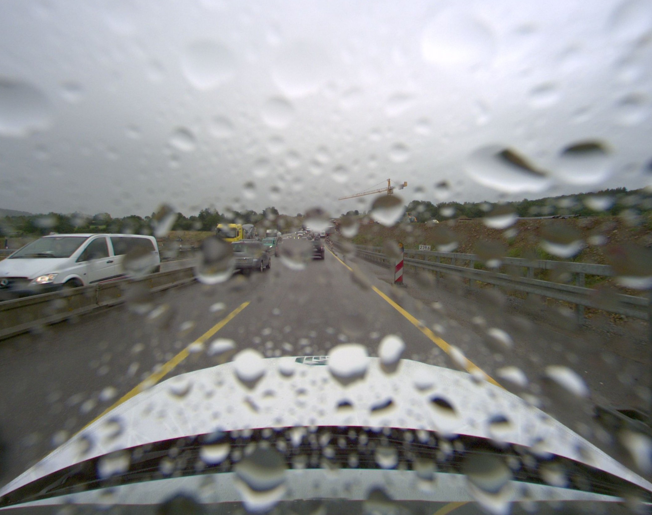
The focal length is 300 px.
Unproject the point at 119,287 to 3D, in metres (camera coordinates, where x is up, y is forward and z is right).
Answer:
(-0.74, 7.54, -5.20)

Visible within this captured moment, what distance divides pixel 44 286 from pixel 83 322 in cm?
204

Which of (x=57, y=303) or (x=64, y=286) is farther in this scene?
(x=64, y=286)

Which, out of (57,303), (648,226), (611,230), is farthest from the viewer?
(611,230)

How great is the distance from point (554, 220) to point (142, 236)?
21.0 meters

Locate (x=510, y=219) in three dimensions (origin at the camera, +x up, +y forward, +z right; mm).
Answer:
(2802, 22985, 13645)

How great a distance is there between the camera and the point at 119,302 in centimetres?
754

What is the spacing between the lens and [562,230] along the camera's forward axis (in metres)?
16.6

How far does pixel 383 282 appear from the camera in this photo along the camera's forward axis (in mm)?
10799

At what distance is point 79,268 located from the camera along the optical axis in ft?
25.0

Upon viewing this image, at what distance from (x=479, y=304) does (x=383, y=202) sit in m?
4.64

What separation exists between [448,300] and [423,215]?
3.40 m

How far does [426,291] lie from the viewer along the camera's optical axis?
10.3m

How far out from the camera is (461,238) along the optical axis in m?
26.2

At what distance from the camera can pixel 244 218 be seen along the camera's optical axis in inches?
549

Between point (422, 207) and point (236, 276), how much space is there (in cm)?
869

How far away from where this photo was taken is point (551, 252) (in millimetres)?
14740

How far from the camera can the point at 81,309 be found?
20.8ft

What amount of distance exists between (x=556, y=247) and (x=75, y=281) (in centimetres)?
1907

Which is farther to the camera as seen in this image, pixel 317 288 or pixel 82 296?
pixel 317 288

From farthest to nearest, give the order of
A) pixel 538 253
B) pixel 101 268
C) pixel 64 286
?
pixel 538 253 > pixel 101 268 > pixel 64 286

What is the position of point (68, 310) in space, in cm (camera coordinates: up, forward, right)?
(-103, 590, -509)
